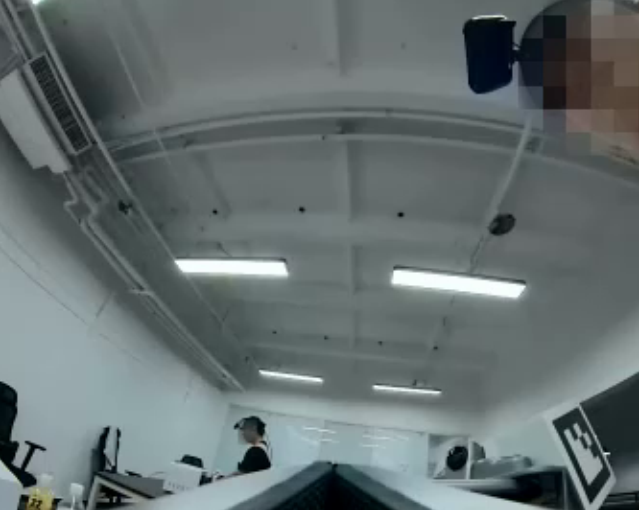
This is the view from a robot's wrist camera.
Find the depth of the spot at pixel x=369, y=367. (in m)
6.163m

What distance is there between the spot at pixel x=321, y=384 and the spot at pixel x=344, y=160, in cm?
508.4cm

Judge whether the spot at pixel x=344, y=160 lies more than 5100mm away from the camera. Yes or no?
No

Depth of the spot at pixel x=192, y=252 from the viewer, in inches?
160.1in

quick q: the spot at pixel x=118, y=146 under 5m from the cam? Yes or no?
Yes

